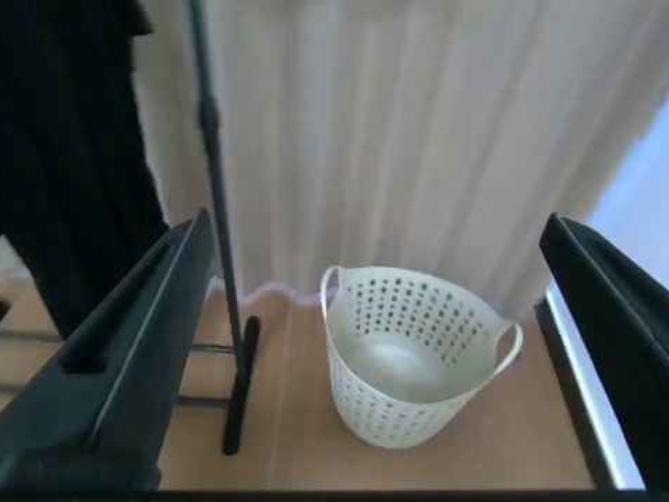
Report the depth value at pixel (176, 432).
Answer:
1.082 m
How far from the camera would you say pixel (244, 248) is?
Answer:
1.361 m
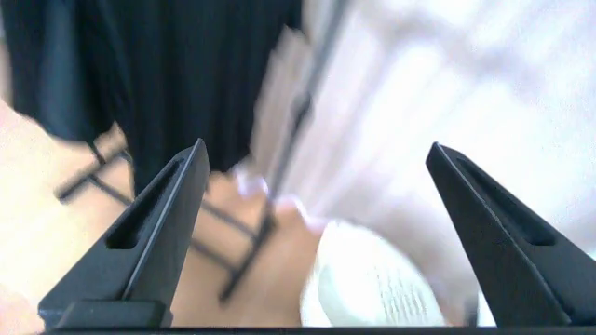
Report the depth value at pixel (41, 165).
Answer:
1.125 m
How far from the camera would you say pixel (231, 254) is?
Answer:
1.140 m
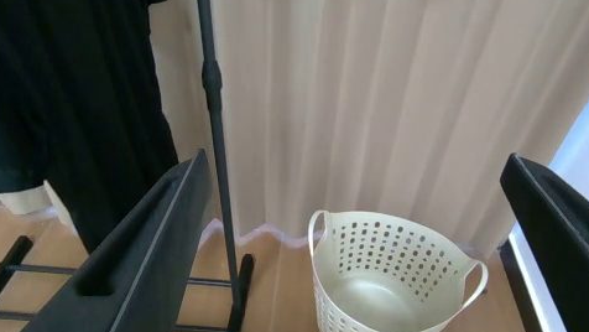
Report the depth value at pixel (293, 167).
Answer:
1.293 m
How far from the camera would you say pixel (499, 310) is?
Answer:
1.237 m
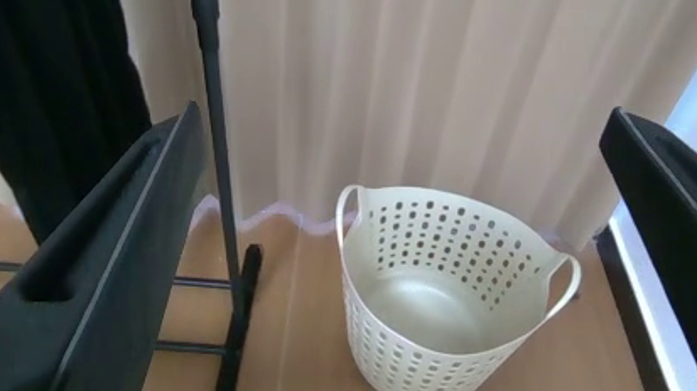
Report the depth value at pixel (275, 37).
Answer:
1.061 m
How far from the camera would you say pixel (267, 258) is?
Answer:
1.336 m
